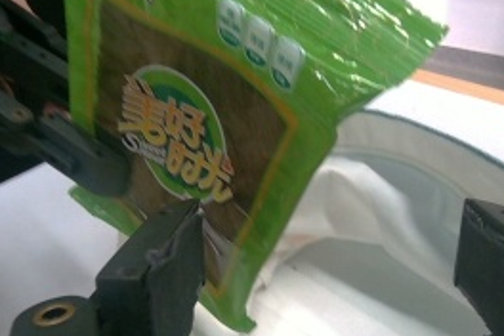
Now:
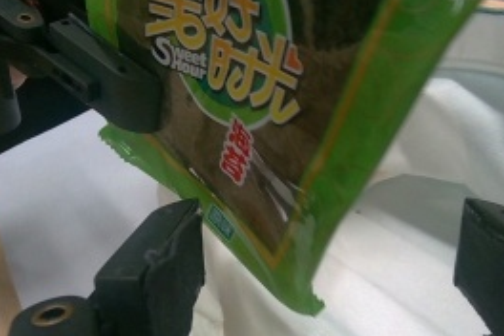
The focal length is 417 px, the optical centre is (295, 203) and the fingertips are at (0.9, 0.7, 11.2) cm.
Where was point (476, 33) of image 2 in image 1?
[379, 129]
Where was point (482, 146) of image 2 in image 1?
[388, 219]
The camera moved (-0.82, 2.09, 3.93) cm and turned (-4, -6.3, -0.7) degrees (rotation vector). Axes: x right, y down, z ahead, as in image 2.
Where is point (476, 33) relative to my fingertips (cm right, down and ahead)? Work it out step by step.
Match in image 1: (379, 129)
Lens distortion: small
Corrected for the turn = (379, 129) rotated by (4, 6.3, 0.7) degrees = (431, 97)
Parallax in y = 97 - 33 = 64 px
Pixels from centre = 97 - 203 = -106 px
Depth = (focal length * move down - pixels from centre * move ahead) / parallax = (417 * 2.09 - (-106) * 3.93) / 64 = (871.53 - (-416.58)) / 64 = 1288.11 / 64 = 20.1 cm
Right of the camera = (x - centre x) * depth / focal length = (476 - 295) * 20.1 / 417 = 8.7 cm
Down from the camera = (y - centre y) * depth / focal length = (33 - 203) * 20.1 / 417 = -8.2 cm
Offset = (right, down, depth) - fingertips = (8.7, -8.2, 20.1) - (0.9, 0.7, 11.2) = (7.8, -8.9, 8.9) cm
Would closing now pinch that exact spot? no
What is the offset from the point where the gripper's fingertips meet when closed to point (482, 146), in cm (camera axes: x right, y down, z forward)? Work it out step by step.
Match in image 1: (388, 219)
Lens distortion: small
Corrected for the turn = (388, 219) rotated by (4, 6.3, 0.7) degrees = (437, 191)
Parallax in x = 437 - 482 = -45 px
Pixels from centre = 437 - 295 = 142 px
Depth = (focal length * move right - pixels from centre * move ahead) / parallax = (417 * (-0.82) - 142 * 3.93) / (-45) = (-341.94 - 558.06) / (-45) = -900 / (-45) = 20.0 cm
Right of the camera = (x - centre x) * depth / focal length = (482 - 295) * 20.0 / 417 = 9.0 cm
Down from the camera = (y - centre y) * depth / focal length = (146 - 203) * 20.0 / 417 = -2.7 cm
Offset = (right, down, depth) - fingertips = (9.0, -2.7, 20.0) - (0.9, 0.7, 11.2) = (8.1, -3.4, 8.8) cm
Would closing now pinch that exact spot? no
